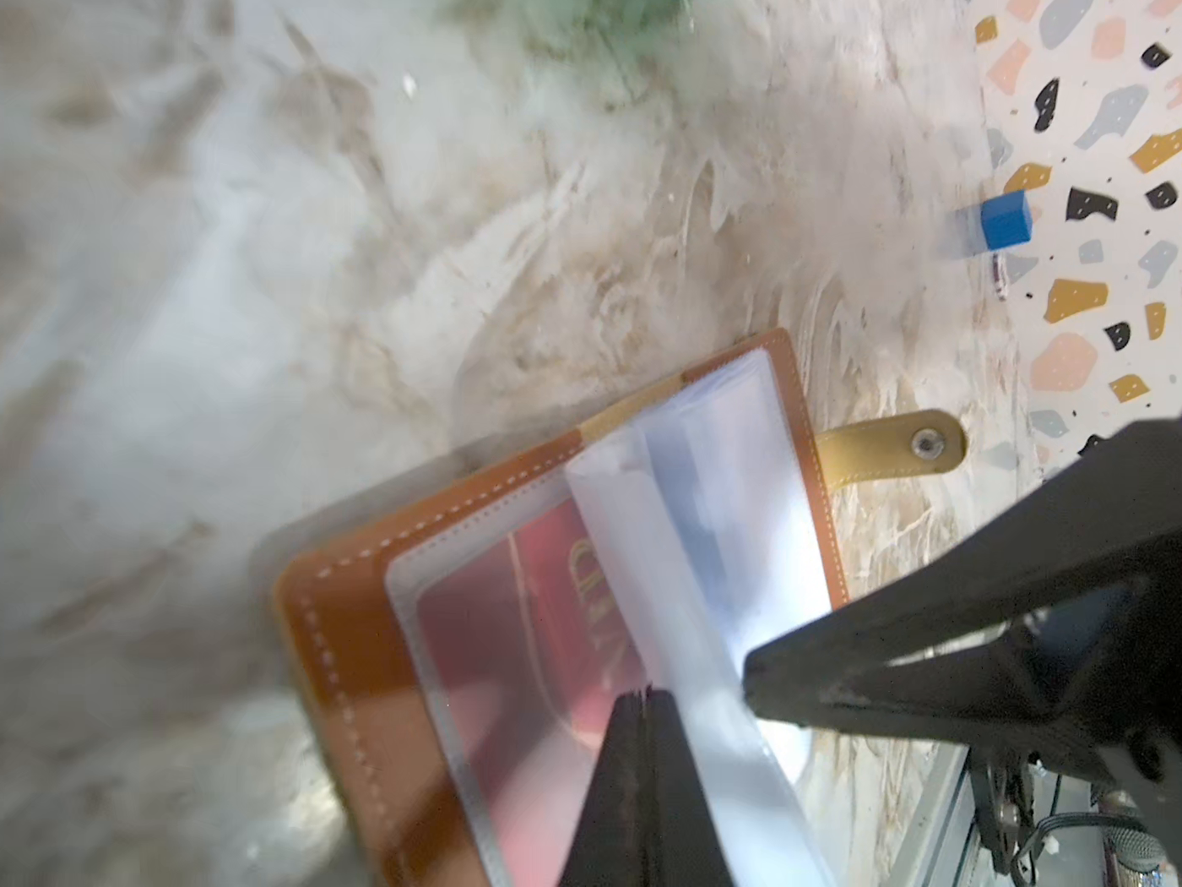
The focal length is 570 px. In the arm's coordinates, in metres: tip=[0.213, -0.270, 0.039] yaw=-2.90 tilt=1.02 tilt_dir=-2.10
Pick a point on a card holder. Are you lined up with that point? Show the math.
Card holder: at (351, 628)
Where the gripper would land if lowered vertically: (555, 695)
Error right in the image ≈ -0.038 m
Error up in the image ≈ 0.017 m
Image right, in the arm's axes = (cos(yaw), sin(yaw)) = (cos(-2.90), sin(-2.90)) = (-0.971, -0.239)
Image up, in the arm's axes = (-sin(yaw), cos(yaw)) = (0.239, -0.971)
Move = error right · image right + error up · image up = -0.038 · (-0.971, -0.239) + 0.017 · (0.239, -0.971) = (0.041, -0.007) m
New position = tip + move = (0.213, -0.270) + (0.041, -0.007) = (0.254, -0.277) m
Length of the move = √(0.041² + (-0.007)²) = 0.042 m
Lined up (within 0.02 m)? 0.042 ≥ 0.02, so no
